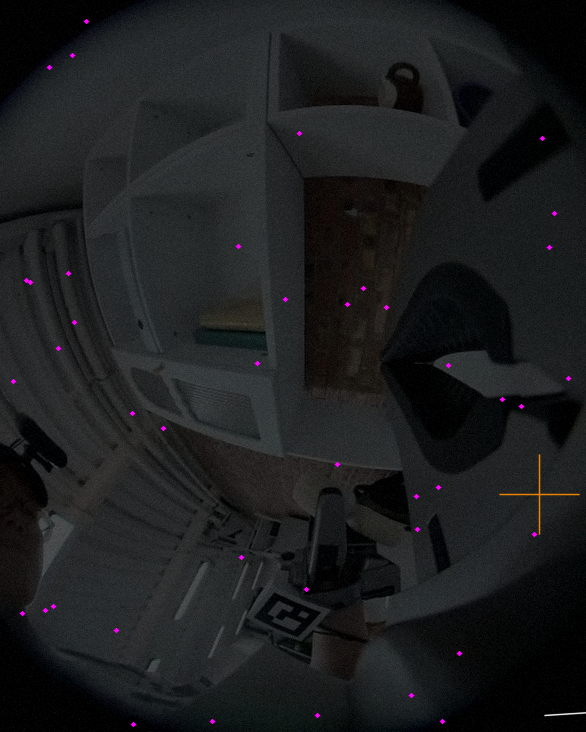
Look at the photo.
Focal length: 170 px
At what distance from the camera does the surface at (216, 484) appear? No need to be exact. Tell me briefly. That's 7 feet.
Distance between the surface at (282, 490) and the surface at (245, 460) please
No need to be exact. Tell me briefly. Around 2 feet, point to point.
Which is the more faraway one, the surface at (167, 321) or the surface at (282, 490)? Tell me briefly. the surface at (282, 490)
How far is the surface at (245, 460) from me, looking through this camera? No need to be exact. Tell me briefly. It's 5 feet away.
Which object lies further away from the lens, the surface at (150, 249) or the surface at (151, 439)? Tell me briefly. The surface at (151, 439) is deeper.
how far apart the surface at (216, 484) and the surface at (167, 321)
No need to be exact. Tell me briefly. It comes to 9 feet.
